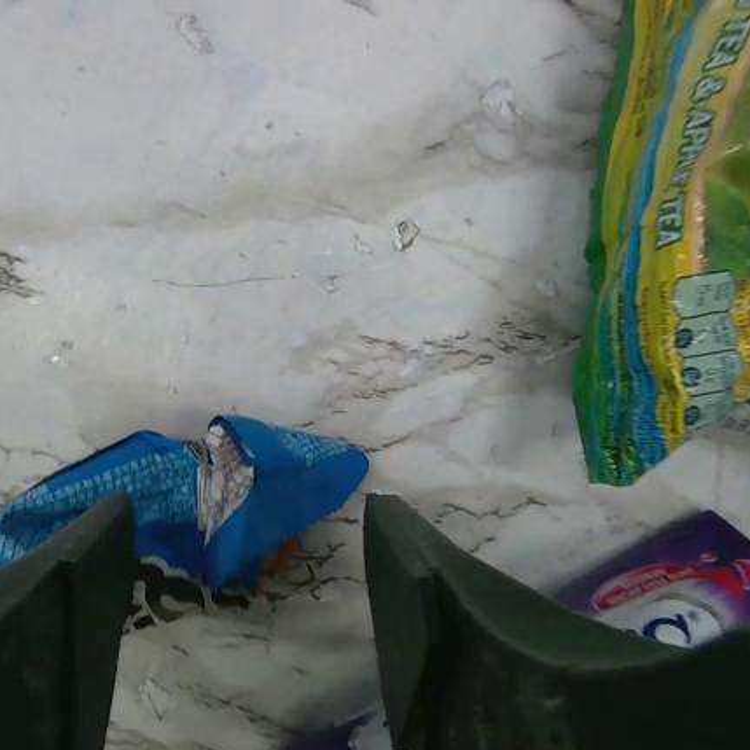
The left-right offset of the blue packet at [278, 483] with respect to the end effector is 6 millimetres right.
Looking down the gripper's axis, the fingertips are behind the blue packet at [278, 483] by 7 millimetres.
